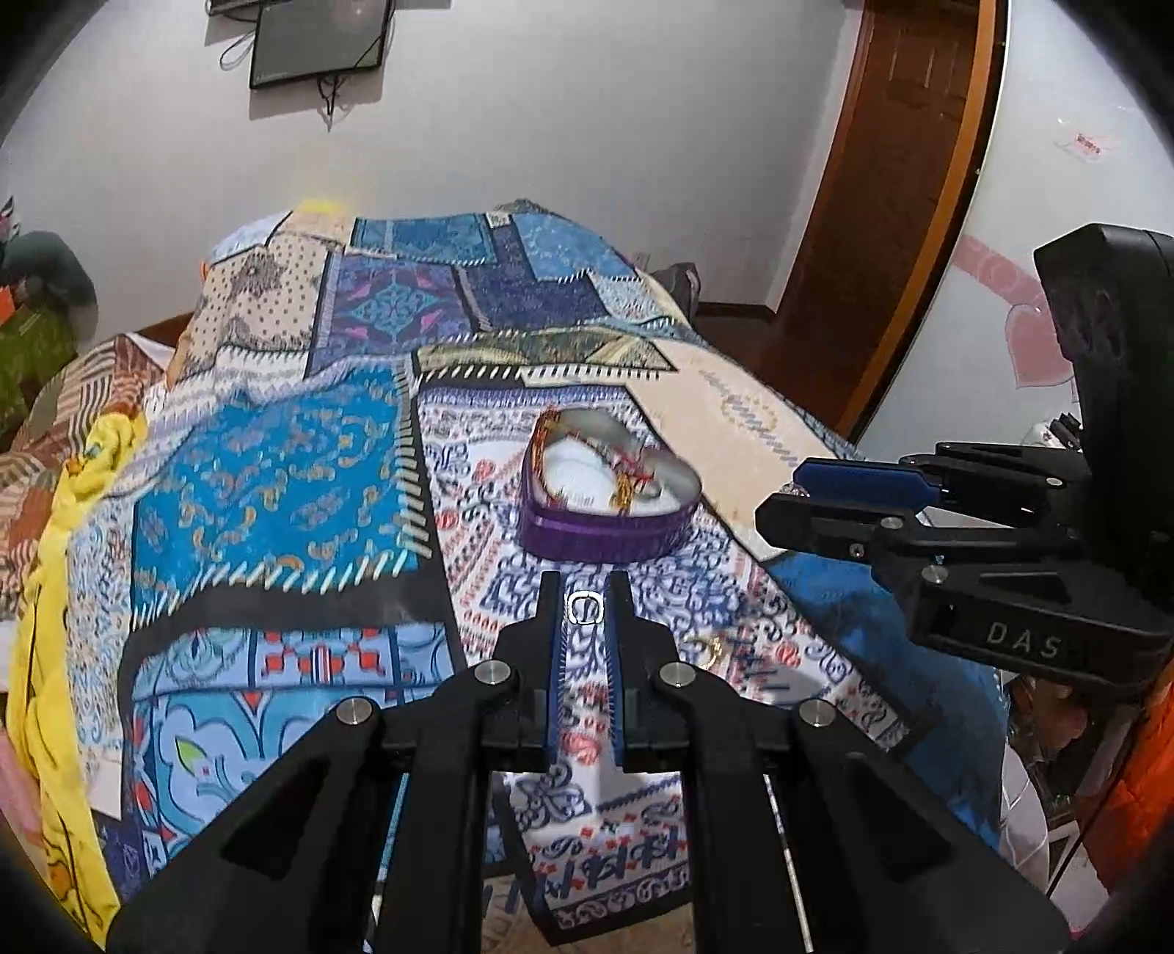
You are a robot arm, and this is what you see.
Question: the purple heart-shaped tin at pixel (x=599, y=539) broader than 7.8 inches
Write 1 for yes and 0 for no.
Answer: 0

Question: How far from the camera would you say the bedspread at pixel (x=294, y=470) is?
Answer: ~9.4 inches

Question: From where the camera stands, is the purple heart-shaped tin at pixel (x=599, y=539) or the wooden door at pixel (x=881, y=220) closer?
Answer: the purple heart-shaped tin

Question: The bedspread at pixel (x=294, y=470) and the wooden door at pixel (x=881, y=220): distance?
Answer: ~81.5 inches

